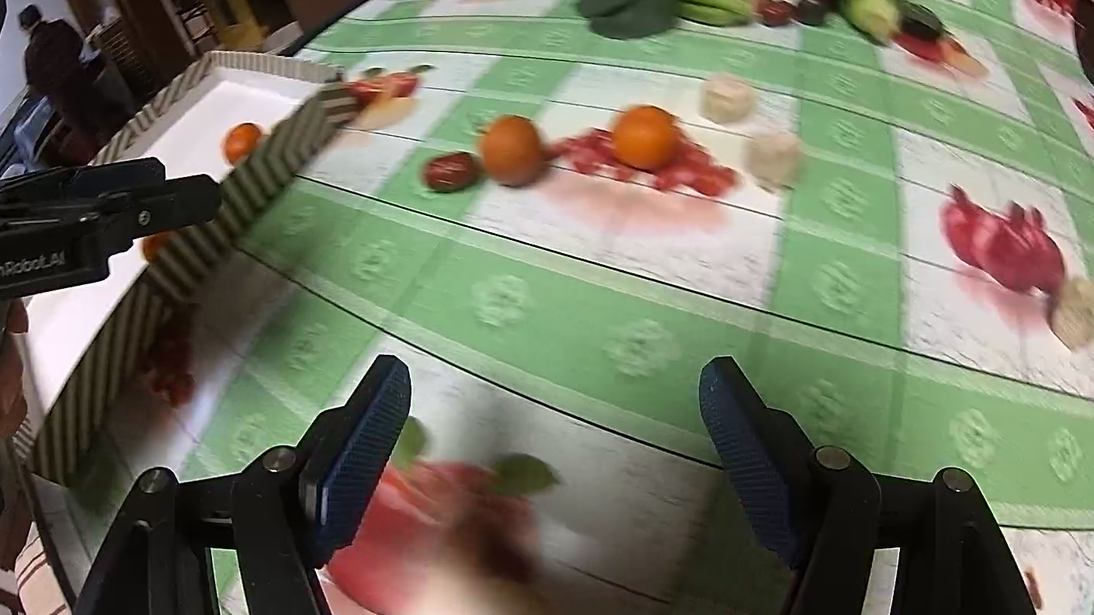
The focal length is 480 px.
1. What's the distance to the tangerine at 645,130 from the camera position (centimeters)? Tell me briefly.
I'd say 20.4 cm.
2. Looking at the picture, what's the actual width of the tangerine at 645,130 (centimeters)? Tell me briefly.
I'd say 3.1 cm.
